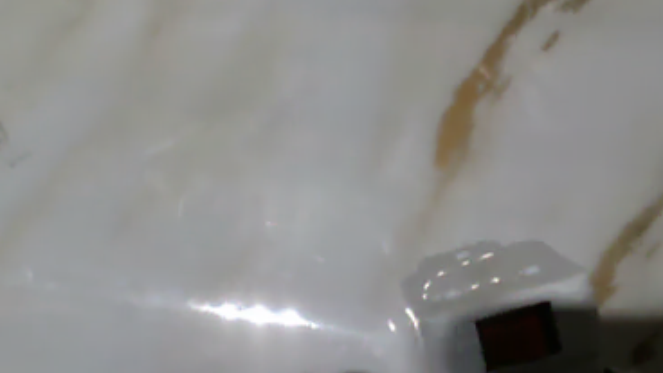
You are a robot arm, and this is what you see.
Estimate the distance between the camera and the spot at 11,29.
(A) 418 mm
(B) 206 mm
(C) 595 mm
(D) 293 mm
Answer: (D) 293 mm
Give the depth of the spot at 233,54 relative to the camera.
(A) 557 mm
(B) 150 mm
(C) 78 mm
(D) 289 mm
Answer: (D) 289 mm
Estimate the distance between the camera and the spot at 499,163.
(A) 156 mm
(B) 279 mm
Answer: (B) 279 mm
